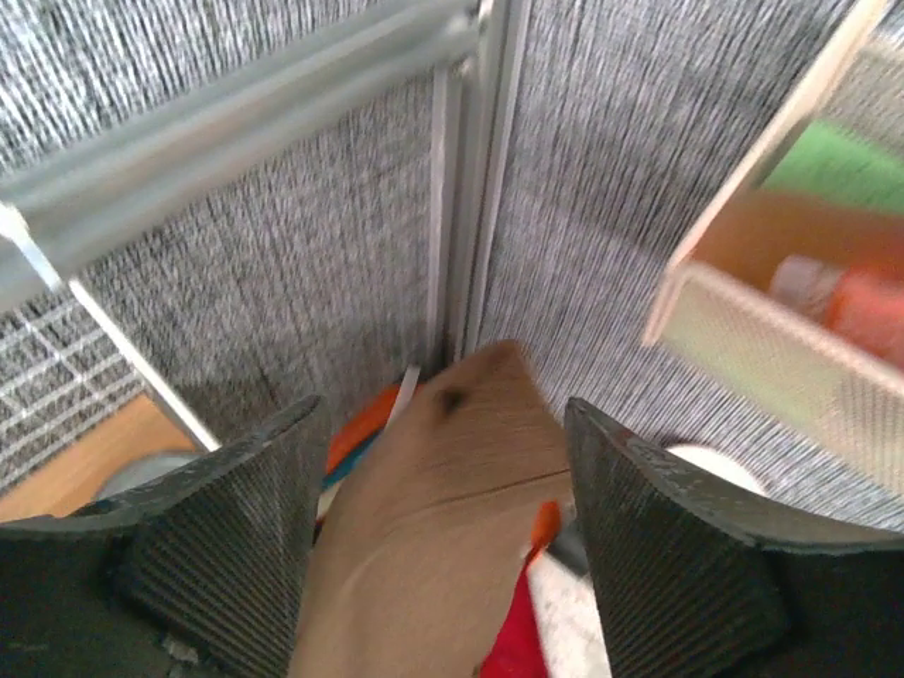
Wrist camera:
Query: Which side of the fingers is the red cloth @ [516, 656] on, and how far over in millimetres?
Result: right by 57
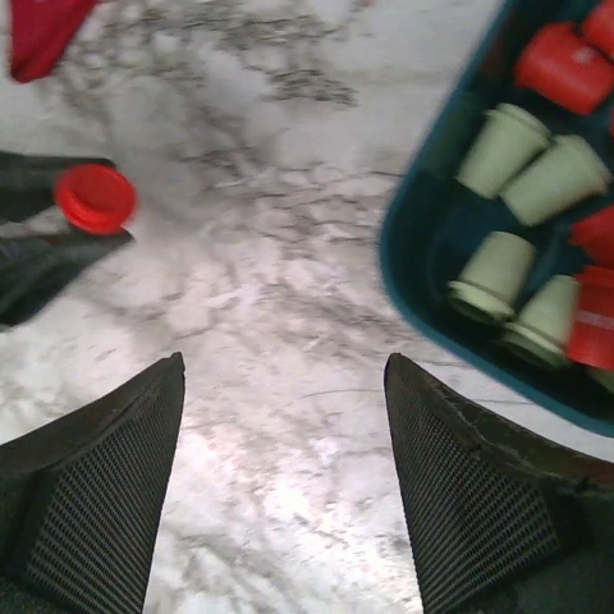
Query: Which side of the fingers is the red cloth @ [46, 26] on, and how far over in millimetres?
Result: left by 207
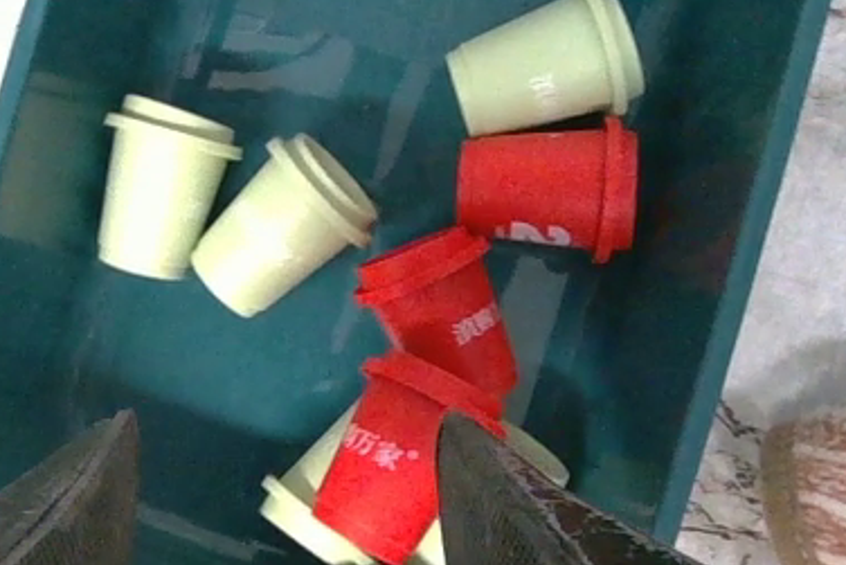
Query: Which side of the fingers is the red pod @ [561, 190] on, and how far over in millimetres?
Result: right by 70
